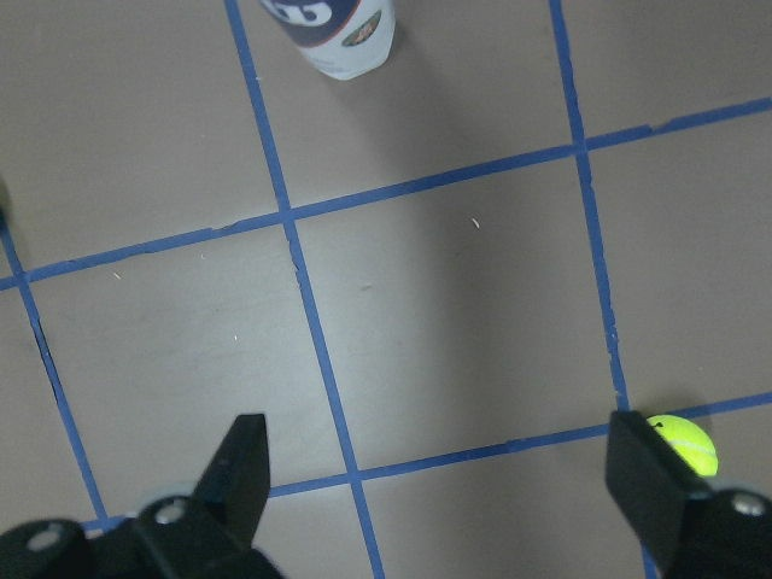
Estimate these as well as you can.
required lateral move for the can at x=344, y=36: Left
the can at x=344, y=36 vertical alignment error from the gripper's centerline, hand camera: 0.147m up
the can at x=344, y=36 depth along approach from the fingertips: 0.205m
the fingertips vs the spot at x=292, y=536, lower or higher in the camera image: Higher
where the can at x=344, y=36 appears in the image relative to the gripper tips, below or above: Above
